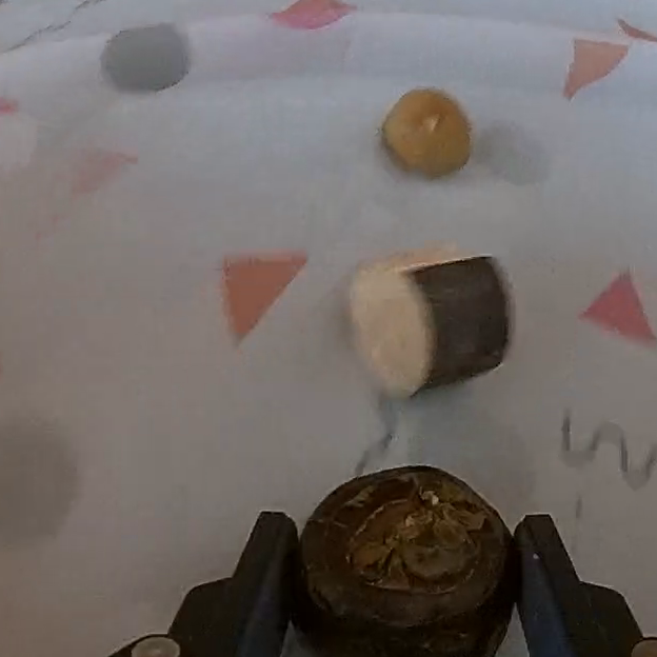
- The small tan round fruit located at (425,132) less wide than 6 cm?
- Yes
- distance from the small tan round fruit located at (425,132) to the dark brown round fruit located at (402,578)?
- 13 cm
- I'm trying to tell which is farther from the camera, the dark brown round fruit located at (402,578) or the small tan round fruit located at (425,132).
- The small tan round fruit
